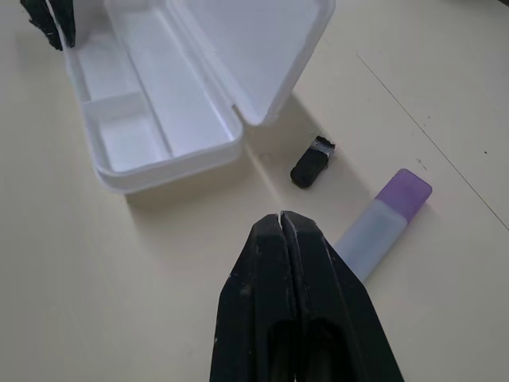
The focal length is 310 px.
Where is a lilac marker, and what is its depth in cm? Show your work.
Pixel: (368, 240)
Opposite edges: (366, 209), (399, 236)
Apparent size = sqrt((399 - 366)^2 + (236 - 209)^2) = 43 px
Real size ≈ 2.5 cm
Distance = focal length * real size / apparent size = 310 * 2.5 / 43 = 18.0 cm
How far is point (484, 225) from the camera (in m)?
0.217
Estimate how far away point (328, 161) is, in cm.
23.5
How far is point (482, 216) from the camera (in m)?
0.221
